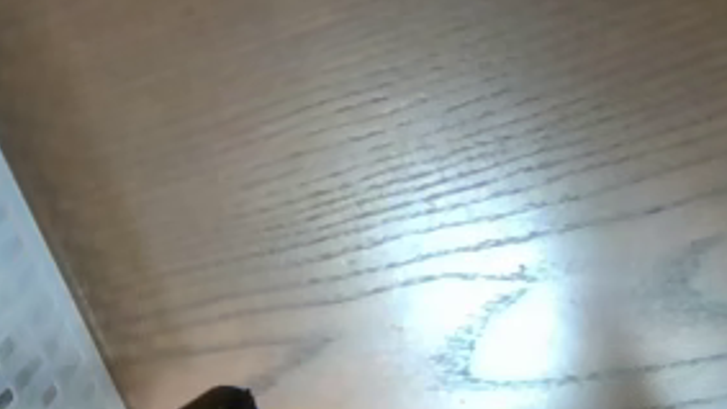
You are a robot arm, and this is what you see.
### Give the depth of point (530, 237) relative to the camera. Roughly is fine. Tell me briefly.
Maybe 31 centimetres.

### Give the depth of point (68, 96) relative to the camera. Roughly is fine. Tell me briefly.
Maybe 33 centimetres.

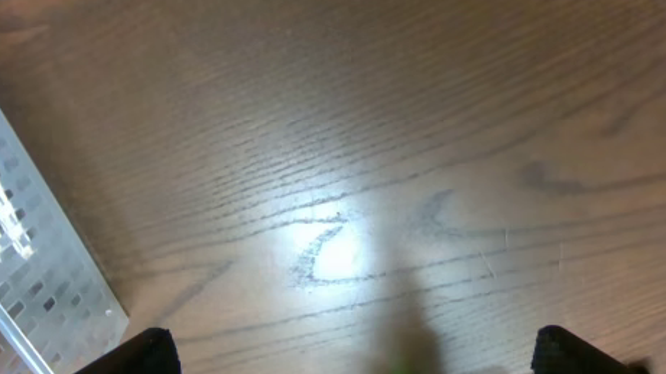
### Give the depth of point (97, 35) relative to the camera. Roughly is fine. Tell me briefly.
Maybe 27 centimetres.

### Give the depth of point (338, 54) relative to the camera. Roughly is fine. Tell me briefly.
Maybe 27 centimetres.

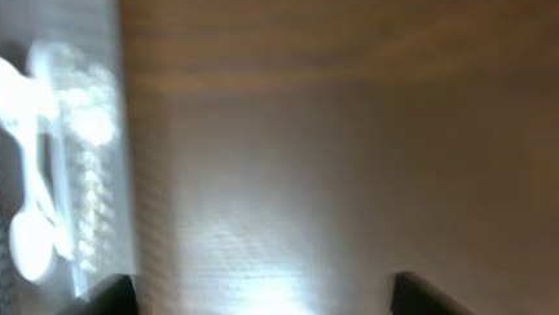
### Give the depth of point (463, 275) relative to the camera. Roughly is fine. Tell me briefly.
Maybe 31 centimetres.

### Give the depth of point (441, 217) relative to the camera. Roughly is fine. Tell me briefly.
Maybe 31 centimetres.

